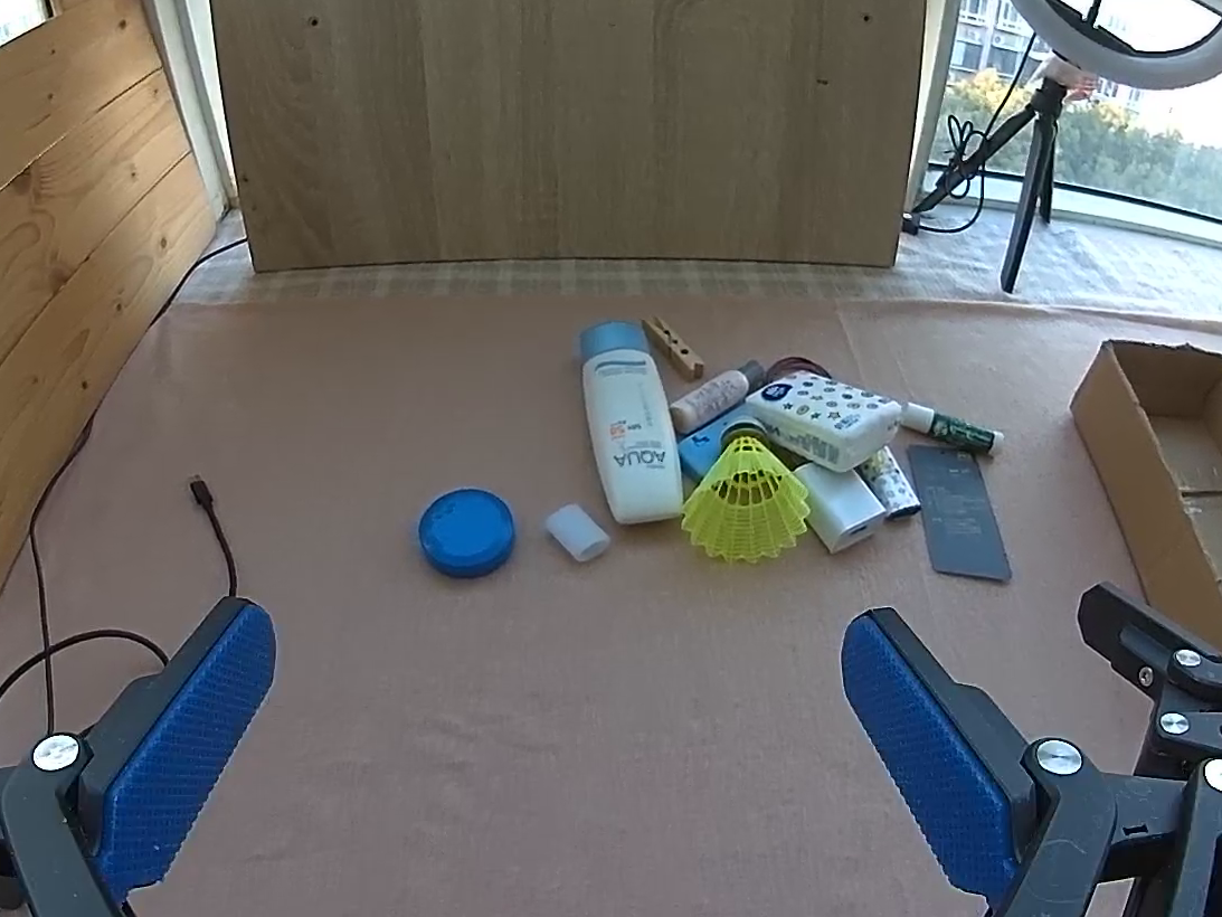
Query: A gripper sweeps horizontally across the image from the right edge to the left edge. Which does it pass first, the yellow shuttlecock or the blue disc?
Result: the yellow shuttlecock
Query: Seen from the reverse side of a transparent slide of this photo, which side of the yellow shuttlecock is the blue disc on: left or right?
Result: right
